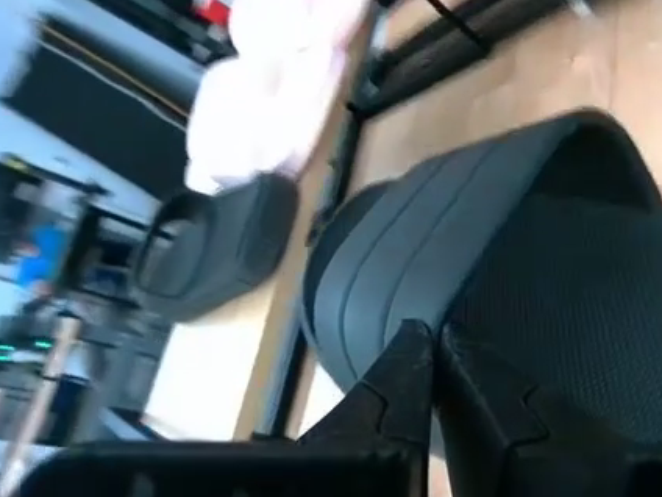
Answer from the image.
Measured from the camera, pixel (233, 189) is 371 millimeters away.
The straight-line distance between pixel (233, 189) and pixel (85, 275) is 3179 millimeters.
In this photo, of pixel (620, 288) and pixel (8, 21), the more distant one is pixel (8, 21).
As far as I can tell, pixel (85, 275) is 3216 millimeters from the camera.
Pixel (612, 13) lies at roughly 363 millimeters from the camera.
